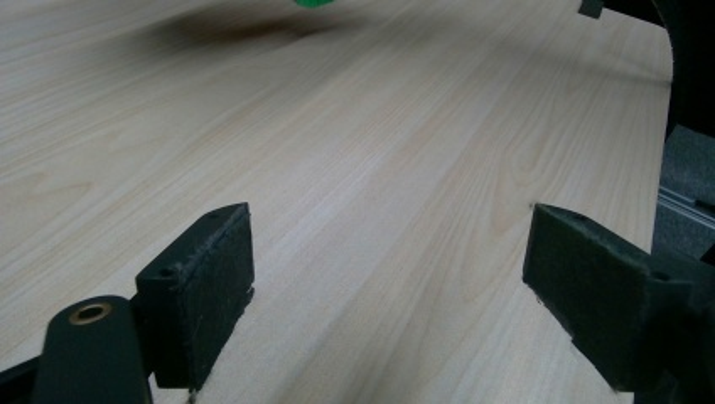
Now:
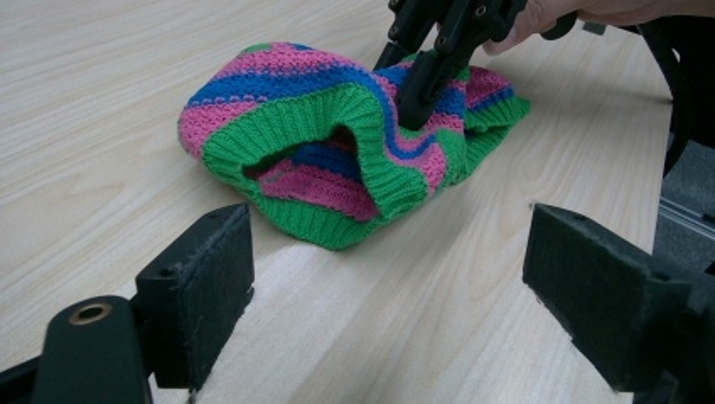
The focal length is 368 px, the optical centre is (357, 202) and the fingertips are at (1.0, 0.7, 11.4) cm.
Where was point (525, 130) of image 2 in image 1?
[519, 118]
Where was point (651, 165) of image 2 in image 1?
[650, 155]
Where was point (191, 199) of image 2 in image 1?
[164, 198]
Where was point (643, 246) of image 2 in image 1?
[642, 244]
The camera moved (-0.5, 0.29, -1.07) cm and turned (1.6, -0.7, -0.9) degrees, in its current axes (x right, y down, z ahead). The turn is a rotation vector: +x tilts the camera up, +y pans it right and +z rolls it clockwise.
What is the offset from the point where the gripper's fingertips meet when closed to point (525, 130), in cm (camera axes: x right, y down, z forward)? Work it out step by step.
Match in image 1: (519, 118)
Lens distortion: small
With the camera's turn undone = (519, 118) rotated by (-1.6, 0.7, 0.9) degrees = (525, 131)
Disparity in y = 131 - 130 = 1 px, too small to triangulate
Estimated depth ≈ 24.8 cm
Right of the camera = (x - centre x) × depth / focal length = (525 - 357) × 24.8 / 368 = 11.3 cm
Down from the camera = (y - centre y) × depth / focal length = (130 - 202) × 24.8 / 368 = -4.9 cm
Offset = (right, down, depth) - fingertips = (11.3, -4.9, 24.8) - (1.0, 0.7, 11.4) = (10.3, -5.6, 13.4) cm
If I closed now, would that point be between the fingertips? no
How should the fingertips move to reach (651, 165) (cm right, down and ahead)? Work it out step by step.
Match in image 1: (650, 155)
Lens distortion: small
With the camera's turn undone = (650, 155) rotated by (-1.6, 0.7, 0.9) degrees = (657, 170)
Disparity in x = 657 - 651 = 6 px, too small to triangulate
Estimated depth ≈ 23.7 cm
Right of the camera ≈ 19.2 cm
Down from the camera ≈ -2.4 cm
Offset = (right, down, depth) - fingertips = (19.2, -2.4, 23.7) - (1.0, 0.7, 11.4) = (18.2, -3.1, 12.3) cm
If I closed now, would that point be between the fingertips? no
